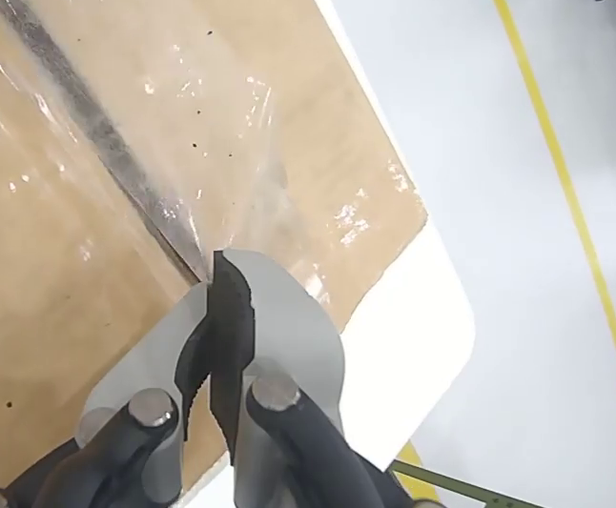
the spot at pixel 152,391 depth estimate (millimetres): 81
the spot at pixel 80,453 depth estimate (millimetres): 69
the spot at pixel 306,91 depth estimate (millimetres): 199
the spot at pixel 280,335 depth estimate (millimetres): 97
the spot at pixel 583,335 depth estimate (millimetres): 2180
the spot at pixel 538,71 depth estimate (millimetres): 2090
